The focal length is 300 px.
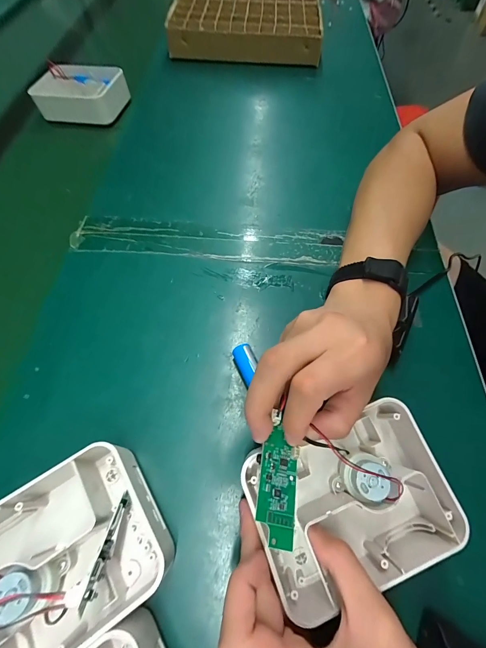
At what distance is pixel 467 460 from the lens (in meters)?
0.28

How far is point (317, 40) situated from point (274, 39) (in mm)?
78

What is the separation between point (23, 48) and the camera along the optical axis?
0.88 metres

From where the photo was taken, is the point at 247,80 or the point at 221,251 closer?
the point at 221,251

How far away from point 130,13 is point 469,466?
141.4 centimetres

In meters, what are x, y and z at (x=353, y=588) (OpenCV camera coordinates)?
(0.063, 0.150, 0.168)

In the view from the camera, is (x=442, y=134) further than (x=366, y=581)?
Yes

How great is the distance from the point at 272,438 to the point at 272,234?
0.26 metres

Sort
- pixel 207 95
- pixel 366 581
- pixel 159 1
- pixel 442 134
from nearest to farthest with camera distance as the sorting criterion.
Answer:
pixel 366 581 < pixel 442 134 < pixel 207 95 < pixel 159 1

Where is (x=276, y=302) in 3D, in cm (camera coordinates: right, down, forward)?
(3.7, -2.4, 32.3)

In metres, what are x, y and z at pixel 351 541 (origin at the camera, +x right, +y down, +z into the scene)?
(0.081, 0.161, 0.220)

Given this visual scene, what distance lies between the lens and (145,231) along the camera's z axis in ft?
1.19

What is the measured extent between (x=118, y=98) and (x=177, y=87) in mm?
103

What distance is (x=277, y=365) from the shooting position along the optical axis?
0.17 m

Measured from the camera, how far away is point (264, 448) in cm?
17.9

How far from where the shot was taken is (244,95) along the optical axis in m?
0.49

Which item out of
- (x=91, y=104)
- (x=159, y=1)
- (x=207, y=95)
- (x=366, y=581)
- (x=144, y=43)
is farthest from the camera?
(x=144, y=43)

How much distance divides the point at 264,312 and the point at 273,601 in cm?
22.2

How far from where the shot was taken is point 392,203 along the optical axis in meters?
0.30

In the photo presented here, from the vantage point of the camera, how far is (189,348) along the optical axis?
0.30 metres

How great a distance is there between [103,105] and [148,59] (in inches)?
34.51

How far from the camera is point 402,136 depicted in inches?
12.03

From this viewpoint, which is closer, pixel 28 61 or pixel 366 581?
pixel 366 581
